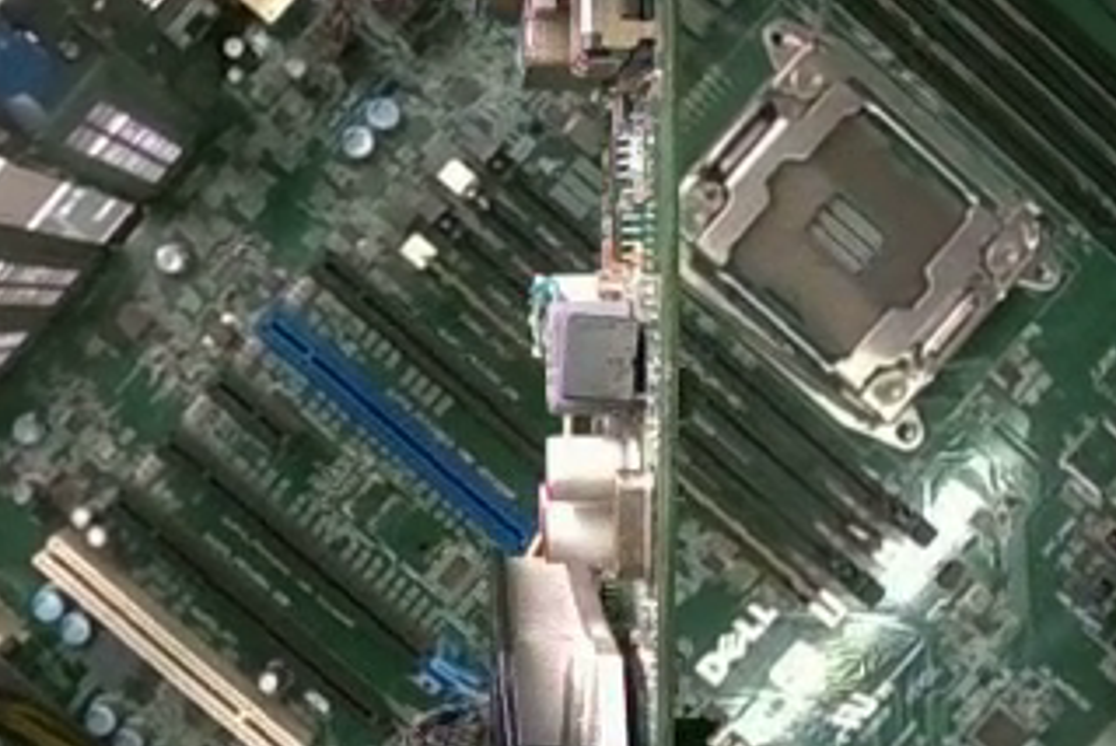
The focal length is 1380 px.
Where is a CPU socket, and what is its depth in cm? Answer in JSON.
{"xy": [844, 239], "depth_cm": 36.4}
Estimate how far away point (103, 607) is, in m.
0.353
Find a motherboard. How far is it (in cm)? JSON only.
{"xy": [998, 432], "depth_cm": 36.8}
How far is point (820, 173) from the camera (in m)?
0.362
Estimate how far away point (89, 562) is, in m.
0.352
